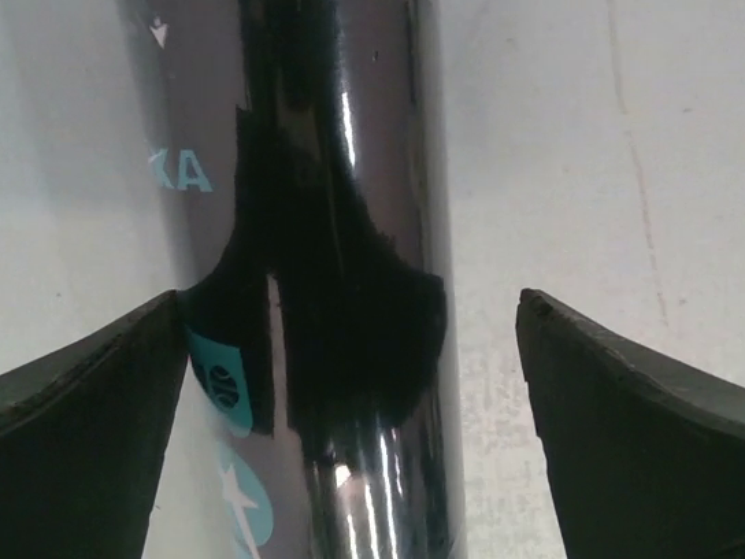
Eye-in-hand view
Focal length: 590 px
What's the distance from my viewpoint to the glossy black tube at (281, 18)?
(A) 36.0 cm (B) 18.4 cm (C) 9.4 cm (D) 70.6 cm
(C) 9.4 cm

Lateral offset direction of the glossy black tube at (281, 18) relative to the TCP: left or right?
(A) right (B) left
(B) left

